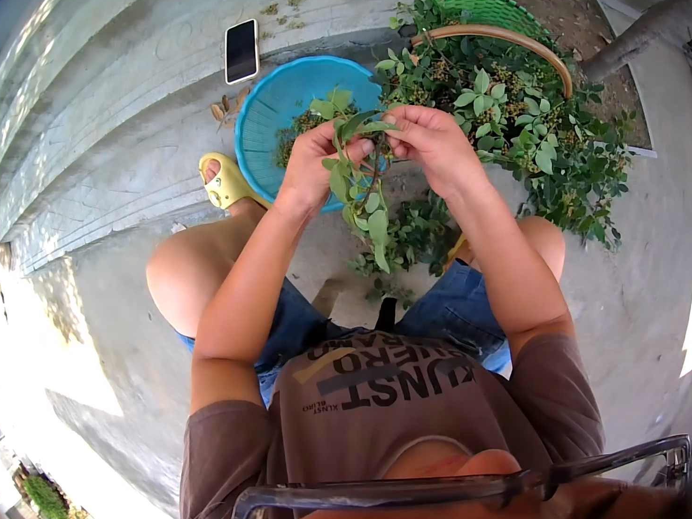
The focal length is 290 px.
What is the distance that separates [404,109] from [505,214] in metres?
0.152

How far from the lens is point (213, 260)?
0.369m

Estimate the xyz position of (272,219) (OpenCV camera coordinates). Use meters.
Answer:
(-0.078, -0.043, 0.299)

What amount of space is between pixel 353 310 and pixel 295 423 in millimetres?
686

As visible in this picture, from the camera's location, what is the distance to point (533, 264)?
284 millimetres

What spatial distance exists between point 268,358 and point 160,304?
0.181 metres

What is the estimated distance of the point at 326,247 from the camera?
33.34 inches

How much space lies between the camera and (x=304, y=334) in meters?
0.473

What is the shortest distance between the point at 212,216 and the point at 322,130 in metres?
0.750

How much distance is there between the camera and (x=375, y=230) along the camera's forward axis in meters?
0.274

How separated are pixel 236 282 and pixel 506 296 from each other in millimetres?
309

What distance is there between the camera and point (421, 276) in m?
0.852

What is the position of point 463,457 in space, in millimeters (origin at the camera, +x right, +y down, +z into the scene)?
(99, 169, 190)

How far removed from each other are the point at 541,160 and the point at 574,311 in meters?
0.742

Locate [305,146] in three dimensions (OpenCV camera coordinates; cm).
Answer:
(-4.2, -11.7, 28.3)

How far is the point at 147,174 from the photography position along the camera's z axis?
0.747m

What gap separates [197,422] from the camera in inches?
8.59

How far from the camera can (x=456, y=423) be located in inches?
8.80
